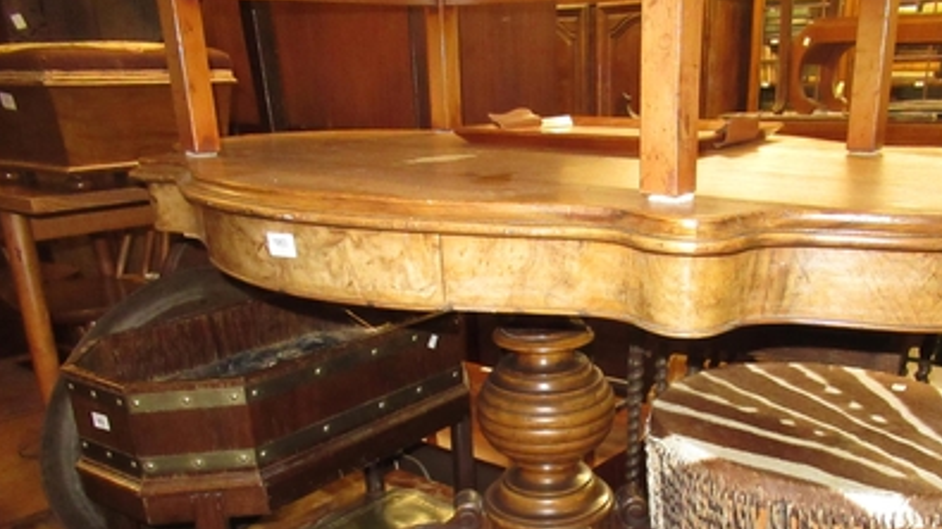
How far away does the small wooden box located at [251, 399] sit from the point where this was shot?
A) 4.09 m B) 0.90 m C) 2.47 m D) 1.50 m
D
